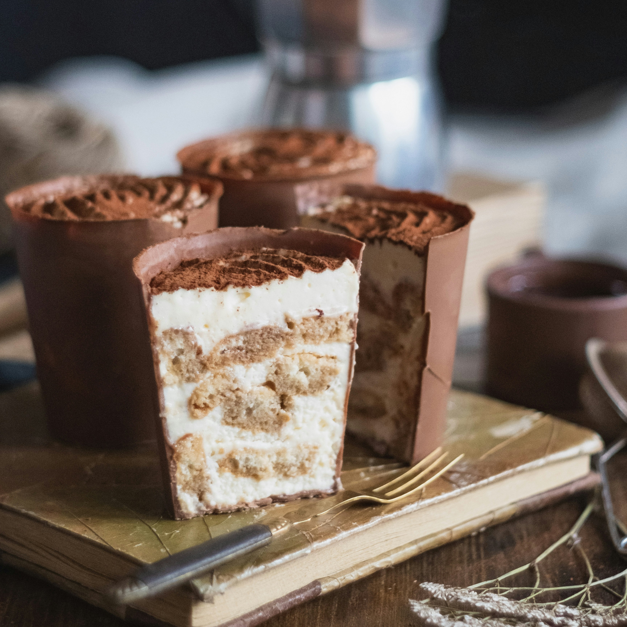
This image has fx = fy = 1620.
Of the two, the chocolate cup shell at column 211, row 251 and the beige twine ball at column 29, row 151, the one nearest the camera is the chocolate cup shell.
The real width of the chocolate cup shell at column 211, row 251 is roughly 6.2 cm.
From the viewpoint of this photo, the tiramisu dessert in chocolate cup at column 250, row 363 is 42.5 cm away.
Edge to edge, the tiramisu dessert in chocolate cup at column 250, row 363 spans 7.3 cm.
